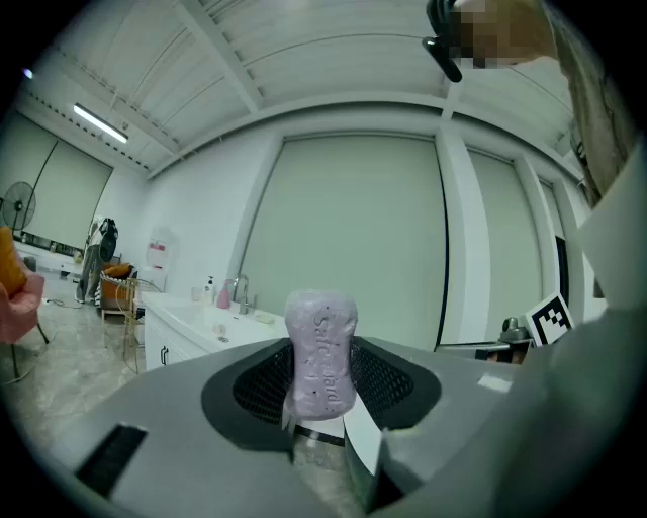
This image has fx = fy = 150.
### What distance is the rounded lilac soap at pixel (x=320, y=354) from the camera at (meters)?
~0.094 meters.

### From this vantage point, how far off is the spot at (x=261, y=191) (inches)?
~51.8 inches.

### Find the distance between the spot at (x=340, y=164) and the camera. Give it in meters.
~1.236 meters.

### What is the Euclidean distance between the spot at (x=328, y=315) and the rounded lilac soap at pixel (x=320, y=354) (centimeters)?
~2.9 centimeters.

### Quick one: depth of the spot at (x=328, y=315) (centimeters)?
~9.5 centimeters.

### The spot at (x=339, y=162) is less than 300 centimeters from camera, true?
Yes.

